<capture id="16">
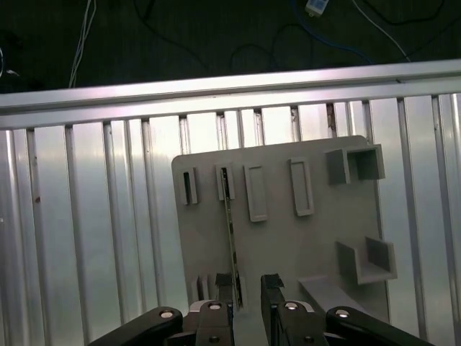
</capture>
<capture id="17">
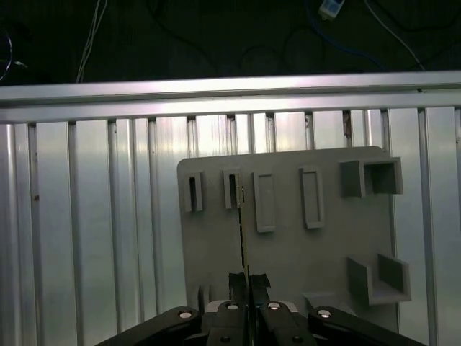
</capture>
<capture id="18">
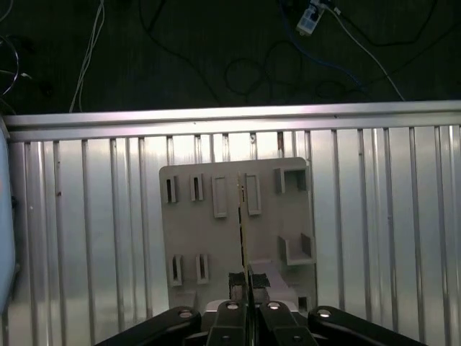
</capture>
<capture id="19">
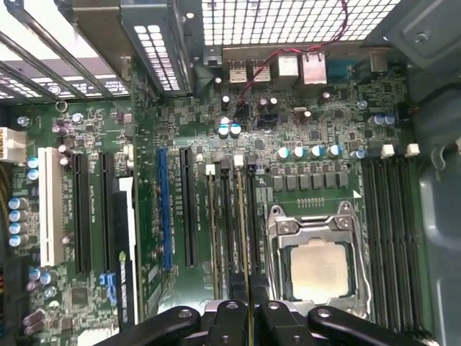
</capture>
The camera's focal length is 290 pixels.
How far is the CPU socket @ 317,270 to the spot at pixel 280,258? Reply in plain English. About 2.9 cm.
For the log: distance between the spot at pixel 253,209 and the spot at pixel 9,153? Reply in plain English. The distance is about 18.1 cm.
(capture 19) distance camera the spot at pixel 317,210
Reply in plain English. It's 22.5 cm away.
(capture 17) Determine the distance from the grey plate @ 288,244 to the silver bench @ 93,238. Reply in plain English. Approximately 19.4 cm.
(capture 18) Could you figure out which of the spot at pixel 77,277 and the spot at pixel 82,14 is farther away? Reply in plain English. It's the spot at pixel 82,14.
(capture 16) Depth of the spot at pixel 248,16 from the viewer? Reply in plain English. 112.9 cm or so.
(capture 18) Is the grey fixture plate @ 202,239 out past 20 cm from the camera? yep
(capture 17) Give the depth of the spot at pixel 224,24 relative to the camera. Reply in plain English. Around 113.6 cm.
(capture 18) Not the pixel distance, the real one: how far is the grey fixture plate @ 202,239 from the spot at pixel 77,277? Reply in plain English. Approximately 18.4 cm.
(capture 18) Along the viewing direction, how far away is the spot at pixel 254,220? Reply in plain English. 40.1 cm.
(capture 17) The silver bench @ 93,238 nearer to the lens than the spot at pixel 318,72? yep
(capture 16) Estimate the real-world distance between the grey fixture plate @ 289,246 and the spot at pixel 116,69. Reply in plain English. Close to 107.8 cm.
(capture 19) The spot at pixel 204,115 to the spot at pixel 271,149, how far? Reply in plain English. I'd say 6.1 cm.
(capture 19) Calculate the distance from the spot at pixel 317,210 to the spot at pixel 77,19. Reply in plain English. They're about 19.4 cm apart.
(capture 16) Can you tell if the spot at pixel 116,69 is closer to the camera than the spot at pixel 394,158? nope
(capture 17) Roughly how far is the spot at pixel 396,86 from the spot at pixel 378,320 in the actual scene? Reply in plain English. 24.1 cm
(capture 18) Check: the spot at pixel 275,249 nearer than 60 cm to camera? yep
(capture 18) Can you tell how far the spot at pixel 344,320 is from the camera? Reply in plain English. Somewhere near 10.2 cm.
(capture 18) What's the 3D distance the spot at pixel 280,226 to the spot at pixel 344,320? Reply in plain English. I get 30.3 cm.
